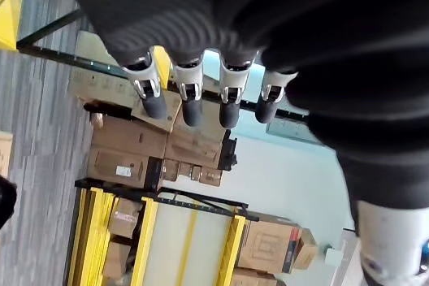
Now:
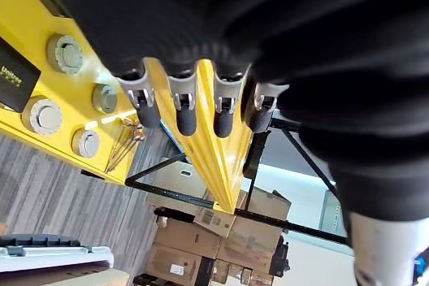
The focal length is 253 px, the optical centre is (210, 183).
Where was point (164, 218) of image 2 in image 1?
[99, 116]
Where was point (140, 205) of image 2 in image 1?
[60, 95]
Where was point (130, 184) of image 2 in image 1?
[26, 51]
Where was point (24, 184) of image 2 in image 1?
out of view
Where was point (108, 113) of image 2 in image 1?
out of view
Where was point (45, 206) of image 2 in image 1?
out of view
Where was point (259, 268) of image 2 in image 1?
[208, 164]
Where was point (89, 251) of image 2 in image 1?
out of view
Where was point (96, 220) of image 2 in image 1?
[1, 110]
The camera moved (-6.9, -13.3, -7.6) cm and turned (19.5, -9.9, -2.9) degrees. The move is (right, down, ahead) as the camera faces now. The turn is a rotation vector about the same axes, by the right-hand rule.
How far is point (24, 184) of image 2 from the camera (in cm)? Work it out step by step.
Same point in image 1: out of view, so can't triangulate
Estimated depth ≈ 84.2 cm
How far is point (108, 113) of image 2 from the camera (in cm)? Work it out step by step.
Same point in image 1: out of view, so can't triangulate
Estimated depth ≈ 81.6 cm
